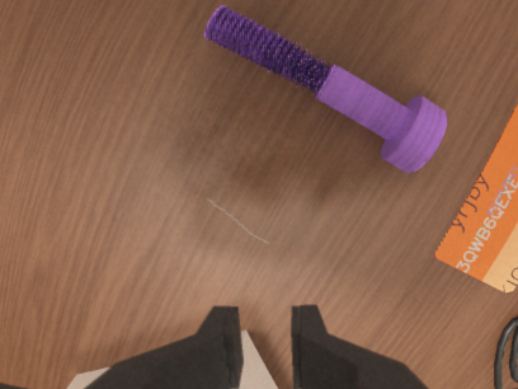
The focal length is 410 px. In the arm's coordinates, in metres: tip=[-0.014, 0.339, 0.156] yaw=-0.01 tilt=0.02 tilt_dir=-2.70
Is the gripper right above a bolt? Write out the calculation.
Bolt: at (338, 89)
Where the gripper would land: (279, 241)
Error right in the image ≈ 0.025 m
Error up in the image ≈ 0.068 m
Image right, in the arm's axes = (cos(yaw), sin(yaw)) = (cos(-0.01), sin(-0.01)) = (1.000, -0.010)
Image up, in the arm's axes = (-sin(yaw), cos(yaw)) = (0.010, 1.000)
Move = error right × image right + error up × image up = 0.025 × (1.000, -0.010) + 0.068 × (0.010, 1.000) = (0.026, 0.068) m
Target = tip + move = (-0.014, 0.339) + (0.026, 0.068) = (0.012, 0.407) m
Distance to move = √(0.026² + 0.068²) = 0.073 m
Lined up (within 0.02 m)? 0.073 ≥ 0.02, so no
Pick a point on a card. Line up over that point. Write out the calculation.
Card: at (513, 202)
Where the gripper would land: (279, 241)
Error right in the image ≈ 0.115 m
Error up in the image ≈ 0.016 m
Image right, in the arm's axes = (cos(yaw), sin(yaw)) = (cos(-0.01), sin(-0.01)) = (1.000, -0.010)
Image up, in the arm's axes = (-sin(yaw), cos(yaw)) = (0.010, 1.000)
Move = error right × image right + error up × image up = 0.115 × (1.000, -0.010) + 0.016 × (0.010, 1.000) = (0.115, 0.015) m
Target = tip + move = (-0.014, 0.339) + (0.115, 0.015) = (0.101, 0.354) m
Distance to move = √(0.115² + 0.015²) = 0.116 m
Already lined up (within 0.02 m)? 0.116 ≥ 0.02, so no
